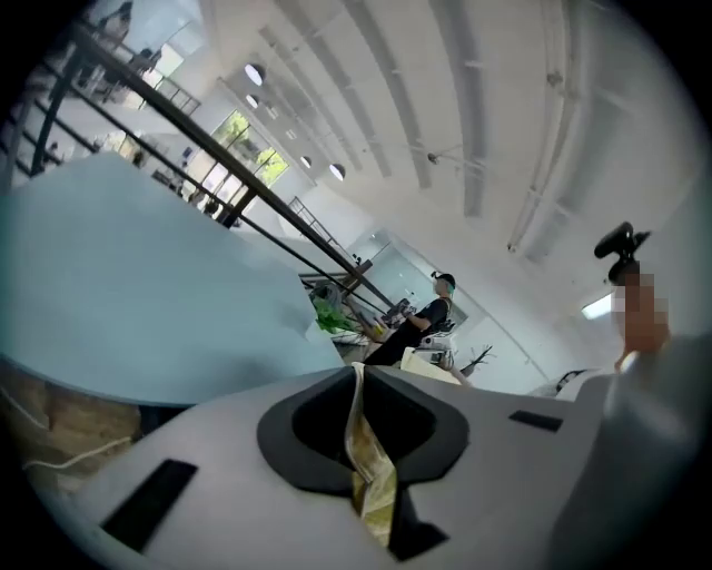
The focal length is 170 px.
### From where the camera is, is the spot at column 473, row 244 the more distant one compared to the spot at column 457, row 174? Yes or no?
yes

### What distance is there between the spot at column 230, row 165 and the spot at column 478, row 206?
3.9 metres

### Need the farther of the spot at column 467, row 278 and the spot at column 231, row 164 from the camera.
the spot at column 467, row 278

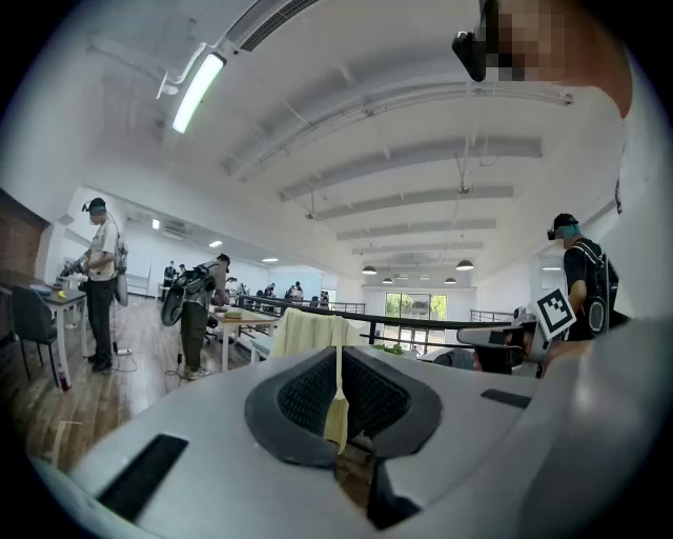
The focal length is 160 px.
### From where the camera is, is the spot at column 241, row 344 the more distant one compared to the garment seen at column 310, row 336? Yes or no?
yes

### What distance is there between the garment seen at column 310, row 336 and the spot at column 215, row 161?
4.0 metres

